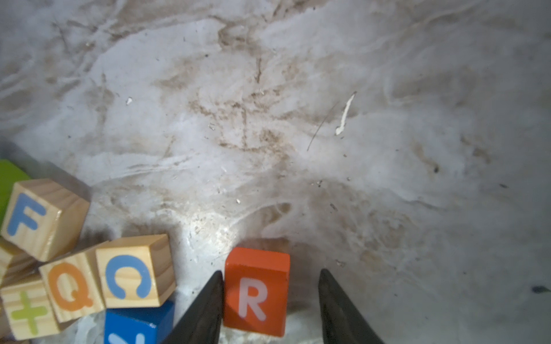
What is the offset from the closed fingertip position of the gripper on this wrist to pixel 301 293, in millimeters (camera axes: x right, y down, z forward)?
(15, 8, 3)

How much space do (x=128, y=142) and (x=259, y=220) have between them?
0.080 metres

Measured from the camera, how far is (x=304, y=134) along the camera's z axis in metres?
0.092

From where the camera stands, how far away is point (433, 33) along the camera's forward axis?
83mm

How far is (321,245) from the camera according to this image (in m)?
0.096

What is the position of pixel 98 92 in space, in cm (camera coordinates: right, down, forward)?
(-9.3, -3.9, 10.4)

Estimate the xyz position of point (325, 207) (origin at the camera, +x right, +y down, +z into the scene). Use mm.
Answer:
(26, 17, 94)

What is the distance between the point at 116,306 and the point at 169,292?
2.5 centimetres

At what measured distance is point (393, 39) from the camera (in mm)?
85

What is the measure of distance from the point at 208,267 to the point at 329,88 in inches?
4.11

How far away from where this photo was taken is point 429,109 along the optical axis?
0.279 ft

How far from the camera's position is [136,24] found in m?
0.098

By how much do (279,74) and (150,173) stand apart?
0.082 metres

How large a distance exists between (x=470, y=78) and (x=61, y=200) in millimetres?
202

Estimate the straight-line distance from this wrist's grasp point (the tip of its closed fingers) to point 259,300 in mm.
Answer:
12

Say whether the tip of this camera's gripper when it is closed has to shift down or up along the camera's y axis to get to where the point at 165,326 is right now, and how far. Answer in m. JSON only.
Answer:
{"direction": "down", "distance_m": 0.025}

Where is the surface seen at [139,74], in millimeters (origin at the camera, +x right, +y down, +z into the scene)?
(-68, -46, 100)

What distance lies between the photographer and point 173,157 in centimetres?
10.1

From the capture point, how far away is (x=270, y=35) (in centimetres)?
9.1

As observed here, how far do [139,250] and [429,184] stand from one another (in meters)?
0.138

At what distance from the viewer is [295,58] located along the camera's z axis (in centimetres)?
9.0

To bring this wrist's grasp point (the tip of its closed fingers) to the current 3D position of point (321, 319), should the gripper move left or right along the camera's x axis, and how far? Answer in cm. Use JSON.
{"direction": "right", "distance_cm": 2.5}
